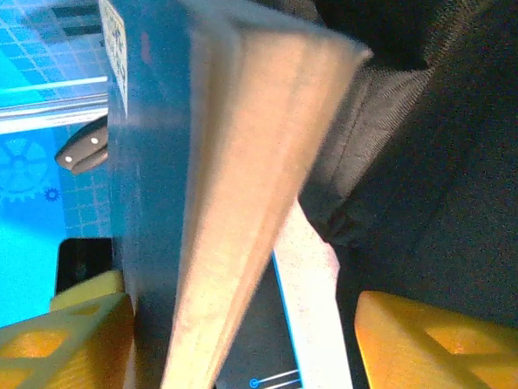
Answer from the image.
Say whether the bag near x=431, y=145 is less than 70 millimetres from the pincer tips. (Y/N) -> N.
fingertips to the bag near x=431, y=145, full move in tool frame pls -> 81 millimetres right, 22 millimetres up, 71 millimetres forward.
